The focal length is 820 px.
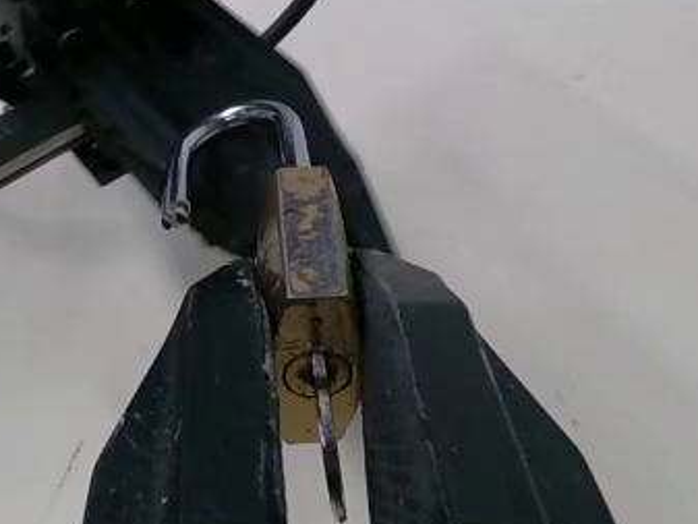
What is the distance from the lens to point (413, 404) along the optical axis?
0.072 m

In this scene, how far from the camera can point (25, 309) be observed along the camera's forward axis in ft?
0.834

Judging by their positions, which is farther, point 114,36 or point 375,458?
point 114,36

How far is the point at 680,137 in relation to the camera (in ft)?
0.825

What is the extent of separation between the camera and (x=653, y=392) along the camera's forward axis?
203 millimetres

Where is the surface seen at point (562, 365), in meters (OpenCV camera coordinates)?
(0.051, 0.025, 0.211)

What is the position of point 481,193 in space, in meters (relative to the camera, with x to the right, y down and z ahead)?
(0.039, -0.021, 0.250)

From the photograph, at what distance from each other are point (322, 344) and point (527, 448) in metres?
0.028

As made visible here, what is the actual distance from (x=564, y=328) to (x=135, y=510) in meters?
0.171

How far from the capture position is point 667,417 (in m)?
0.198

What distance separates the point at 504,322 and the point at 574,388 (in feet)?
0.081

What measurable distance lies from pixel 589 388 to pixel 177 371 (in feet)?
0.499

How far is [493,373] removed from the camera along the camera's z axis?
0.074 m

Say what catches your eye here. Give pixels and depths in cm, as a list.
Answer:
- key [330, 460]: 9.4 cm
- brass padlock [307, 295]: 8.9 cm

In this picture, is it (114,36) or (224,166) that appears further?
(114,36)

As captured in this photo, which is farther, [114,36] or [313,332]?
[114,36]

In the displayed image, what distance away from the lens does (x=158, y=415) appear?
0.070 m

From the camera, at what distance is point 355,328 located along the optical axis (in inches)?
3.52
